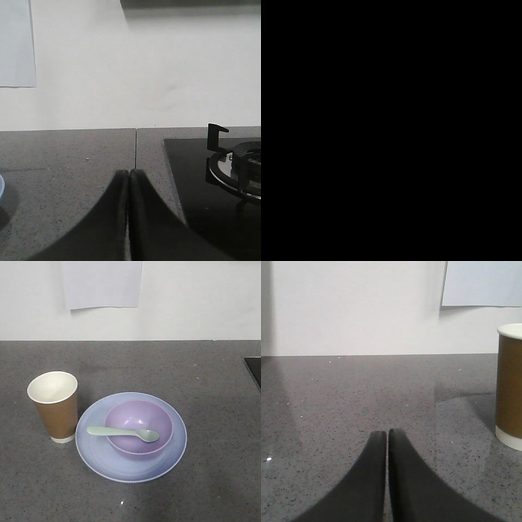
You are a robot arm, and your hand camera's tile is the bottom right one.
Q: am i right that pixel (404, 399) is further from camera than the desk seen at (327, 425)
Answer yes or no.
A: yes
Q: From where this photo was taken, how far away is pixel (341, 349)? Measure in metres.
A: 0.655m
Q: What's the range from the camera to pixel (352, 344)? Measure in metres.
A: 0.650m
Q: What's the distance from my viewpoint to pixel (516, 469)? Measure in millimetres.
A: 272mm
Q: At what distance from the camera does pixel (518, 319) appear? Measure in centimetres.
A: 64.1cm
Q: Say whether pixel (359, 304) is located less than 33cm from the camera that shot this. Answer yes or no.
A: no
